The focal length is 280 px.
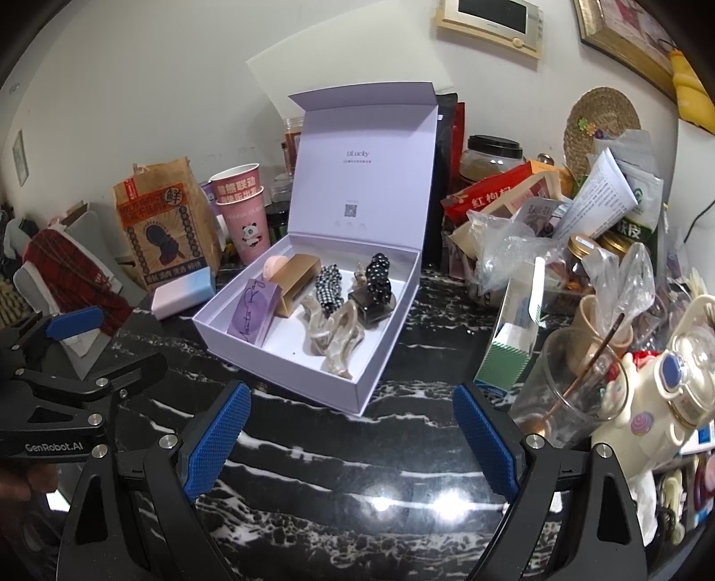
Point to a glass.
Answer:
[568,380]

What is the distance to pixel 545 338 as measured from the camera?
11.87 inches

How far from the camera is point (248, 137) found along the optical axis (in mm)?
563

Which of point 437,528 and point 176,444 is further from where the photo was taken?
point 437,528

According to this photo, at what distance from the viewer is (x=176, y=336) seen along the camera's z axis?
360 mm

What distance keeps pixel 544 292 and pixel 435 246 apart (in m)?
0.18

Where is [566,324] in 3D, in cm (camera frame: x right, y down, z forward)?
(31.2, 2.8, 31.3)

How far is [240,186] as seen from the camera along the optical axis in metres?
0.38

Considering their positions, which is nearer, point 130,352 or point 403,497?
point 403,497

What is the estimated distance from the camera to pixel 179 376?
30.2cm

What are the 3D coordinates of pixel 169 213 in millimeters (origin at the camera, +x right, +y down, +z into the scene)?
(-309, -155, 371)

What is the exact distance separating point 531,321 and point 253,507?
29.4cm

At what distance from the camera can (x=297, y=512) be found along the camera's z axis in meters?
0.18

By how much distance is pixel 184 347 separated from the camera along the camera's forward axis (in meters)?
0.34

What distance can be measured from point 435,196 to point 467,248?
86 mm

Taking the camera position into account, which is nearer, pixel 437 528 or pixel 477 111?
pixel 437 528

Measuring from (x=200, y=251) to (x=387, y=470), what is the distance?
0.44 metres

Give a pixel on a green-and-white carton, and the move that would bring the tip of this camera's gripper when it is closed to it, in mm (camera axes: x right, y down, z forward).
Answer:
(514,340), offset (146, -4, 89)

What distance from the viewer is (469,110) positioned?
1.468ft
